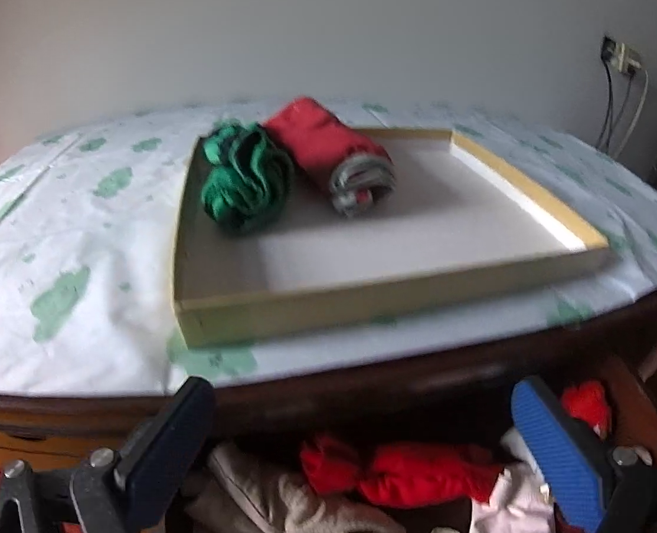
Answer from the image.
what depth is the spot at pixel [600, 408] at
about 0.236 metres
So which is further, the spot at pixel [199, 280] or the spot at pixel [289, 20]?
the spot at pixel [289, 20]
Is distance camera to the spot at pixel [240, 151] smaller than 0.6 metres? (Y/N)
Y
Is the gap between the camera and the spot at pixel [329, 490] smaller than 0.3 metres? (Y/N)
Y
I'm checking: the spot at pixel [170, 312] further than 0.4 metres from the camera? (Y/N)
N
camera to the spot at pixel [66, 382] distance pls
about 0.142 metres
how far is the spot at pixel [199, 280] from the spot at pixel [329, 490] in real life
about 0.158 metres
